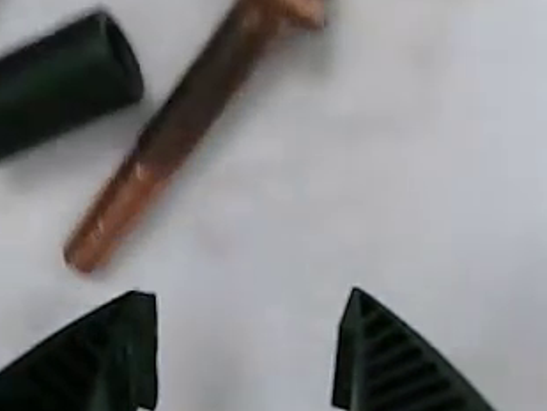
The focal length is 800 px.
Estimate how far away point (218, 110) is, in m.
0.147
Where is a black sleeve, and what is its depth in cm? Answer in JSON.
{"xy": [39, 87], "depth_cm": 14.3}
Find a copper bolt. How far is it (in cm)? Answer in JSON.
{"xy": [197, 100], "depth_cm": 14.5}
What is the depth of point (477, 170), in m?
0.155
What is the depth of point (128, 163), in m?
0.153
